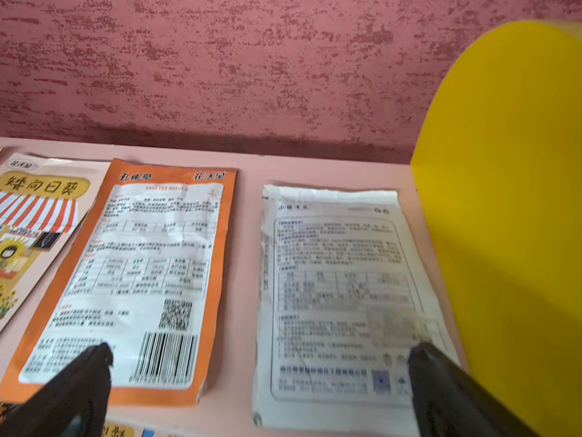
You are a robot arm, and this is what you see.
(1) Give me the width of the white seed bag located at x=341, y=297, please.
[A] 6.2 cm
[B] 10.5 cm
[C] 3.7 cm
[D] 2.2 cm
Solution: [B]
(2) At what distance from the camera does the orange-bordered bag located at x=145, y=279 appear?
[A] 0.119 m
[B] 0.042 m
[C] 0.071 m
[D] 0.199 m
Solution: [D]
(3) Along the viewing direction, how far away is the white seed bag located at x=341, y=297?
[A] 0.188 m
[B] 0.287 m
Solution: [A]
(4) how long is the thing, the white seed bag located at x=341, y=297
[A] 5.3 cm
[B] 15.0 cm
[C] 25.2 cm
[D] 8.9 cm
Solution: [B]
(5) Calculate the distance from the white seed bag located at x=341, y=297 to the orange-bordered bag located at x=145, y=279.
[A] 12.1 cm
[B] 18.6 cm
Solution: [A]
